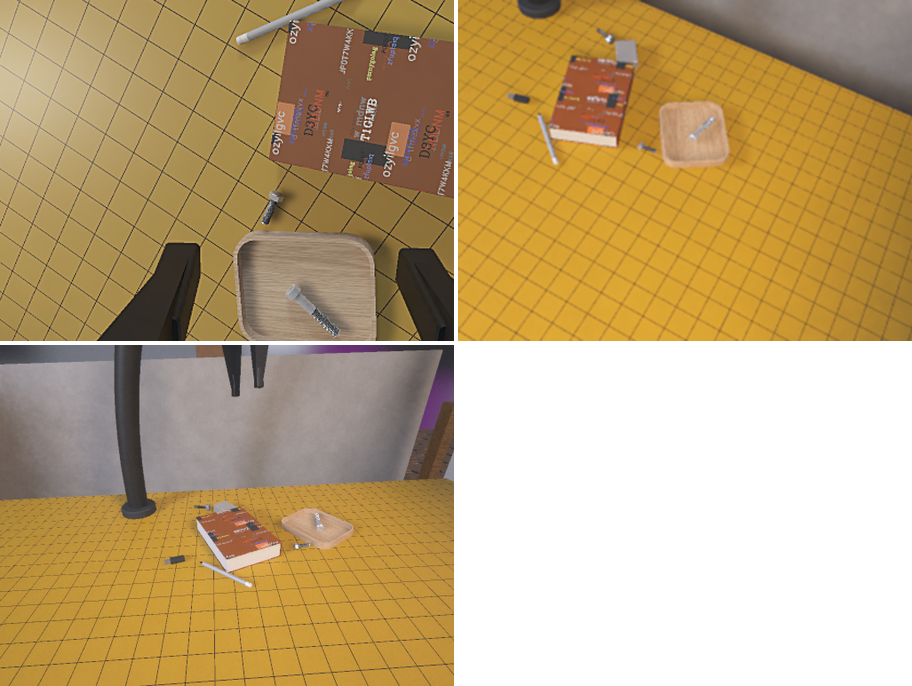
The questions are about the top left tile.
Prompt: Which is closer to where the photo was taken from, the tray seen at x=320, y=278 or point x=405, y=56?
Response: Point x=405, y=56

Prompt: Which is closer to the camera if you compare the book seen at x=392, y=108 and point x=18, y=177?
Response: The book seen at x=392, y=108

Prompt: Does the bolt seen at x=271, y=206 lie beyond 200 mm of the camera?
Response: Yes

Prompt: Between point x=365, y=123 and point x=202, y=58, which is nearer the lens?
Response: Point x=365, y=123

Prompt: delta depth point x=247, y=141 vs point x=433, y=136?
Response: 87 mm

